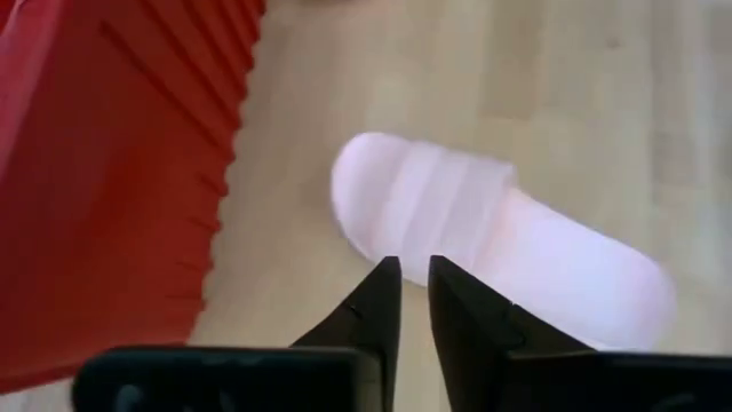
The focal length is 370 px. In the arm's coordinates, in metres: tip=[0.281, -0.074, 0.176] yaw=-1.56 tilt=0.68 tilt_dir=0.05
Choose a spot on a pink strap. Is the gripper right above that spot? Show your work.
Pink strap: pixel (429, 206)
Where the gripper would land: (391, 312)
Offset right in the picture ≈ 0.026 m
Offset up in the picture ≈ 0.065 m
Picture right, in the arm's axes = (cos(yaw), sin(yaw)) = (cos(-1.56), sin(-1.56)) = (0.011, -1.000)
Picture up, in the arm's axes = (-sin(yaw), cos(yaw)) = (1.000, 0.011)
Move = offset right × picture right + offset up × picture up = 0.026 × (0.011, -1.000) + 0.065 × (1.000, 0.011) = (0.065, -0.025) m
New position = tip + move = (0.281, -0.074) + (0.065, -0.025) = (0.346, -0.099) m
Distance to move = √(0.065² + (-0.025)²) = 0.070 m
Lined up (within 0.02 m)? 0.070 ≥ 0.02, so no
